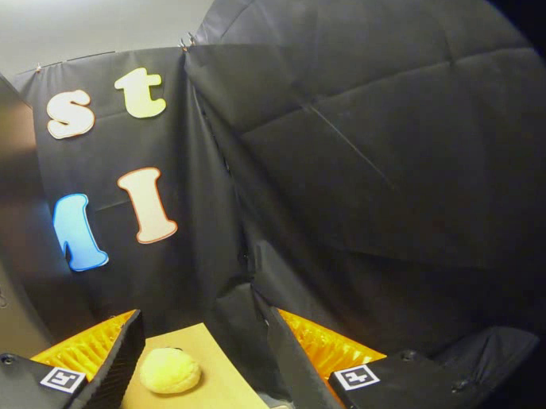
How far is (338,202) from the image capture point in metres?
0.572

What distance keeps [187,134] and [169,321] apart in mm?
927

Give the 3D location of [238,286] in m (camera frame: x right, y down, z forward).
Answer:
(-0.136, 0.409, 1.059)

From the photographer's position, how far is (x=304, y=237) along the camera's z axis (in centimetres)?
76.5

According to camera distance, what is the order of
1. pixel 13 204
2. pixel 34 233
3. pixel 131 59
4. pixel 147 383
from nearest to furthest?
1. pixel 13 204
2. pixel 34 233
3. pixel 147 383
4. pixel 131 59

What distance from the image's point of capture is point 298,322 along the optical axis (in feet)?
0.418

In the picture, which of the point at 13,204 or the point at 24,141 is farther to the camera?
the point at 24,141

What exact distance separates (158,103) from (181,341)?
42.87 inches

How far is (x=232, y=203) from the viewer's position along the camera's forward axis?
3.397 feet

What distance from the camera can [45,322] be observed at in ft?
0.846

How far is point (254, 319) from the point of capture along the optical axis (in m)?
1.022

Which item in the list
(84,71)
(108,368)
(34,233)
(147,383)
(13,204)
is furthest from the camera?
(84,71)

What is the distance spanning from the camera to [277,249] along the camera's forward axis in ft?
3.228

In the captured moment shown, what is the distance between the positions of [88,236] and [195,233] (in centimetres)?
44.3

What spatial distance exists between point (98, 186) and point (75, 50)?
787 mm

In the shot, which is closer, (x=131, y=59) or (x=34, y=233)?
(x=34, y=233)

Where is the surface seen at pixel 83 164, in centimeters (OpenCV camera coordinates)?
(-67.4, -17.2, 71.9)

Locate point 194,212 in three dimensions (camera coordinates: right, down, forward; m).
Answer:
(-0.324, 0.038, 1.013)

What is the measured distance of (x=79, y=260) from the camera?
2.192 ft

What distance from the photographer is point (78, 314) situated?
43.3cm

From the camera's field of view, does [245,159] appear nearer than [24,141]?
No

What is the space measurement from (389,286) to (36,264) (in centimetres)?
75.6

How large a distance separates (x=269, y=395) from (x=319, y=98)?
4.462ft
